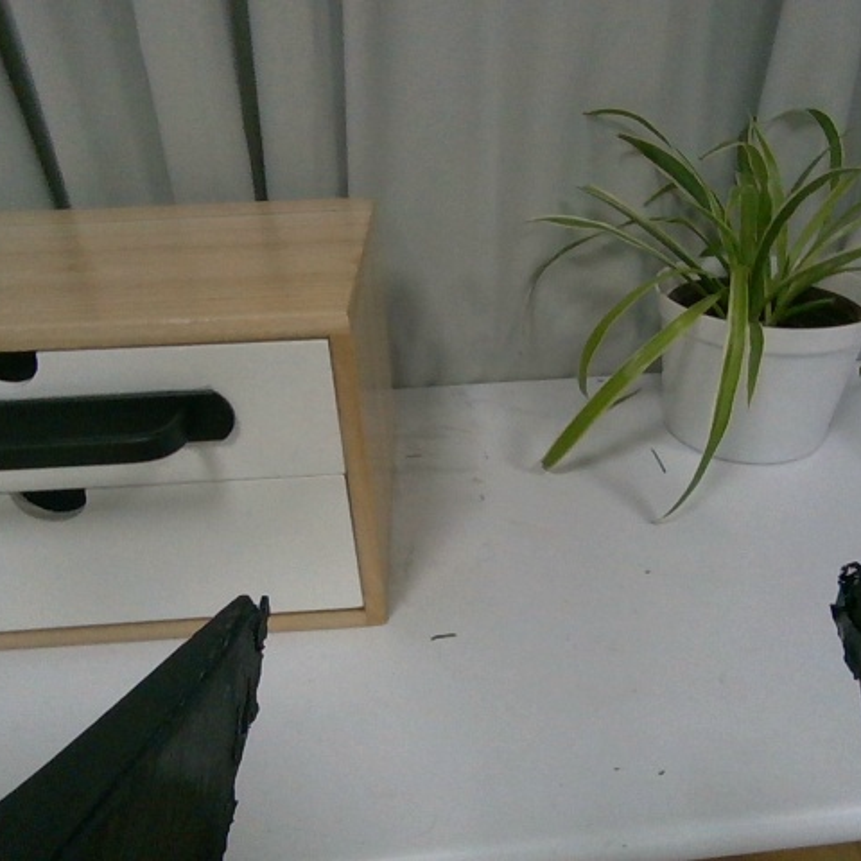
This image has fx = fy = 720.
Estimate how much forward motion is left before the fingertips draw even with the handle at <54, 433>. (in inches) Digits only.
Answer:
8.8
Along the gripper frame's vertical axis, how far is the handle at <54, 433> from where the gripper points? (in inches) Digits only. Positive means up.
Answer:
-4.0
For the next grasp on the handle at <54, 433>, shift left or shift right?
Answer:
left
